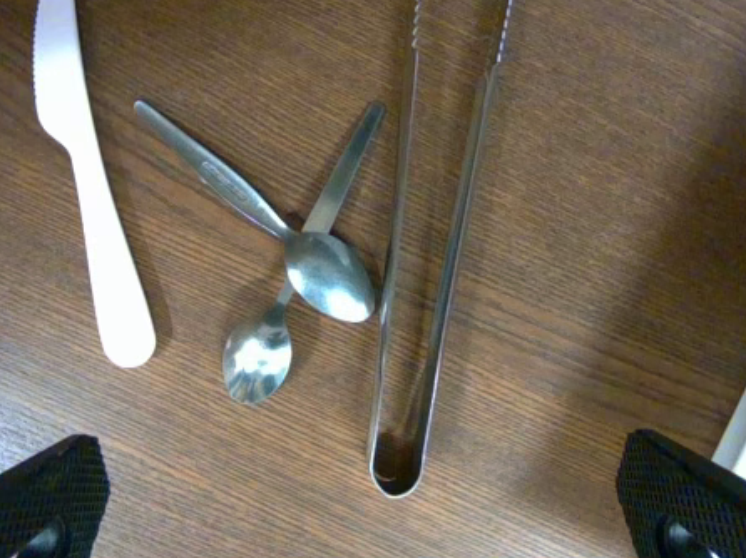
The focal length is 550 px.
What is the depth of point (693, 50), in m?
0.241
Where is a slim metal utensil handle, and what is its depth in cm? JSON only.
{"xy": [395, 485], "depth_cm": 23.0}
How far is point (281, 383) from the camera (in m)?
0.229
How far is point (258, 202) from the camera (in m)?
0.229
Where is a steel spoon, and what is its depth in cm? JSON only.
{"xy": [325, 269], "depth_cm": 22.1}
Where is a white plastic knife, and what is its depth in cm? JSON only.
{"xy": [124, 321], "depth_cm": 22.4}
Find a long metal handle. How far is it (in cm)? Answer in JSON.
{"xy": [233, 187], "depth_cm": 23.0}
